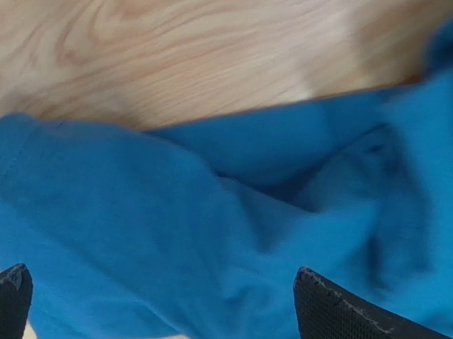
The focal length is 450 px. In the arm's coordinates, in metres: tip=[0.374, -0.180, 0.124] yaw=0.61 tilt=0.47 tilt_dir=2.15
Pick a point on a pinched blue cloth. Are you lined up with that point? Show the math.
Pinched blue cloth: at (419, 188)
Spot straight below the gripper: (160, 194)
Gap right in the picture ≈ 0.111 m
Gap up in the picture ≈ 0.013 m
Picture right, in the arm's axes = (cos(yaw), sin(yaw)) = (cos(0.61), sin(0.61)) = (0.820, 0.573)
Picture up, in the arm's axes = (-sin(yaw), cos(yaw)) = (-0.573, 0.820)
Move = gap right × picture right + gap up × picture up = 0.111 × (0.820, 0.573) + 0.013 × (-0.573, 0.820) = (0.084, 0.074) m
Goal = tip + move = (0.374, -0.180) + (0.084, 0.074) = (0.458, -0.106) m
Distance to move = √(0.084² + 0.074²) = 0.112 m
Lined up (within 0.02 m)? 0.112 ≥ 0.02, so no
